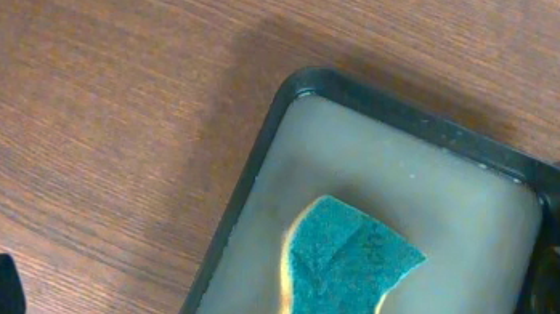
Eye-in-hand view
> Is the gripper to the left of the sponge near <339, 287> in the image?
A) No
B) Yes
B
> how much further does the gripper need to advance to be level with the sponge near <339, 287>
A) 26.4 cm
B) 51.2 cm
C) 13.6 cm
C
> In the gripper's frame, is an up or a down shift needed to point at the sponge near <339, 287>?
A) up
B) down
B
